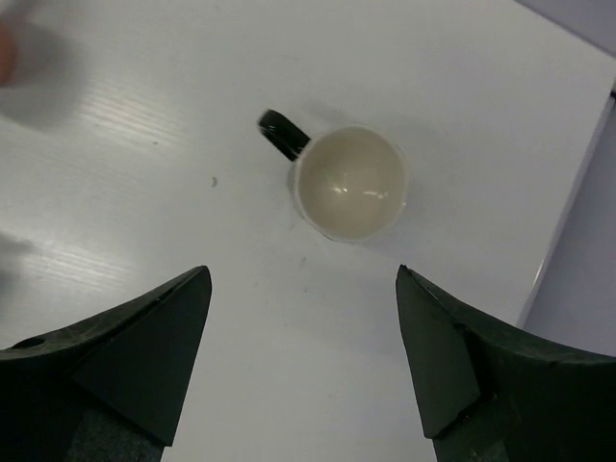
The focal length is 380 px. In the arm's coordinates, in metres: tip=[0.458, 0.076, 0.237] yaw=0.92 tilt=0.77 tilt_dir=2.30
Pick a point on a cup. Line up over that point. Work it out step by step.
Cup: at (351, 173)
Where the gripper would land: (269, 220)
Offset right in the picture ≈ 0.055 m
Offset up in the picture ≈ 0.043 m
Picture right, in the arm's axes = (cos(yaw), sin(yaw)) = (cos(0.92), sin(0.92)) = (0.606, 0.796)
Picture up, in the arm's axes = (-sin(yaw), cos(yaw)) = (-0.796, 0.606)
Move = offset right × picture right + offset up × picture up = 0.055 × (0.606, 0.796) + 0.043 × (-0.796, 0.606) = (-0.001, 0.070) m
New position = tip + move = (0.458, 0.076) + (-0.001, 0.070) = (0.457, 0.146) m
Distance to move = √((-0.001)² + 0.070²) = 0.070 m
Already lined up (within 0.02 m)? 0.070 ≥ 0.02, so no
